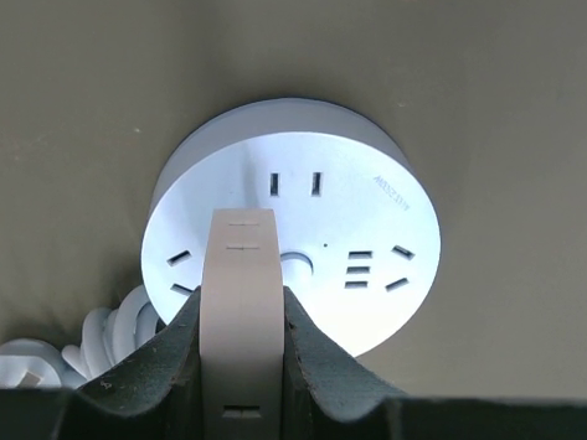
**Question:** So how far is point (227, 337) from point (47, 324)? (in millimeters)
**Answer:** 142 mm.

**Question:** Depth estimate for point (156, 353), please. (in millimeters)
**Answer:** 89 mm.

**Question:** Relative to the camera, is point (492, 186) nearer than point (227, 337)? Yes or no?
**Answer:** No.

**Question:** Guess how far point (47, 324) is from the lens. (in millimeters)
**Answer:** 201 mm.

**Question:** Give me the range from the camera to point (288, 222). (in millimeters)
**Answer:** 157 mm.

